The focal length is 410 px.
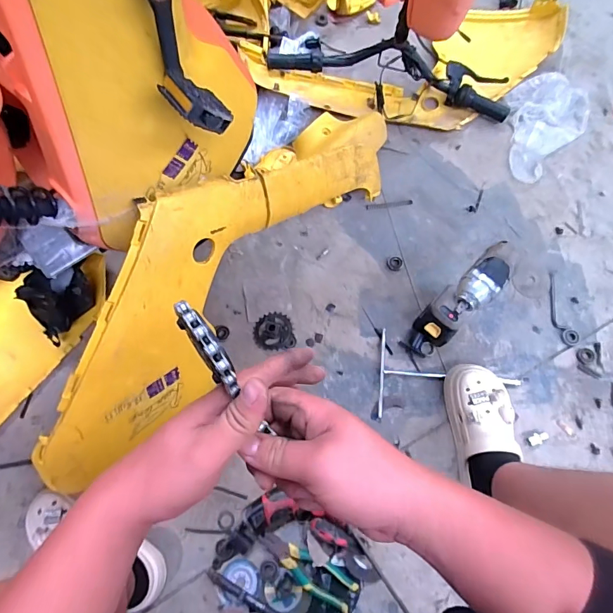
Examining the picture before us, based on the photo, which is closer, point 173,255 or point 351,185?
point 173,255

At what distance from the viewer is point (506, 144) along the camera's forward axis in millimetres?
1079

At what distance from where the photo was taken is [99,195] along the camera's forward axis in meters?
0.536

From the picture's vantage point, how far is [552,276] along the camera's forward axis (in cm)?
96.5

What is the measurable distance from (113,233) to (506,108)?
41.08 inches

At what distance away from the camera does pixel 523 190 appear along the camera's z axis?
103.4cm

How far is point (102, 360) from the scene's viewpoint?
0.590 metres

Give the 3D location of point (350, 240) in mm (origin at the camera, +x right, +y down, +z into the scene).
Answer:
(106, -158, 975)

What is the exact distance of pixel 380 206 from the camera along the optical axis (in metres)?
1.016

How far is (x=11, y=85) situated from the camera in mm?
418

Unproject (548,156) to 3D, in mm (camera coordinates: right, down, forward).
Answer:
(638, -395, 1068)

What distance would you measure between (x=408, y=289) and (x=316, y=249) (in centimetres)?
23.6

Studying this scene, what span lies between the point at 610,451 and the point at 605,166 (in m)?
0.731

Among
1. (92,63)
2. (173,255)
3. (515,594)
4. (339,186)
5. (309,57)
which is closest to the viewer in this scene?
(515,594)

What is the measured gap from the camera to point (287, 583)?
746mm

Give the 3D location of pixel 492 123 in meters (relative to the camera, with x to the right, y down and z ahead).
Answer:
(0.501, -0.493, 1.090)

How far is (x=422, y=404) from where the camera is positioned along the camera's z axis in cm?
86.3

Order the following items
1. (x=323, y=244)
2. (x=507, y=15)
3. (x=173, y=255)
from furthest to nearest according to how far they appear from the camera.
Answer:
(x=507, y=15)
(x=323, y=244)
(x=173, y=255)

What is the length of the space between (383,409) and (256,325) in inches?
12.97

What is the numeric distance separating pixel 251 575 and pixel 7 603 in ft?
2.036

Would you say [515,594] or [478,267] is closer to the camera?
[515,594]

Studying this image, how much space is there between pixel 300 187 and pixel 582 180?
807mm

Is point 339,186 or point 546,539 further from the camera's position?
point 339,186
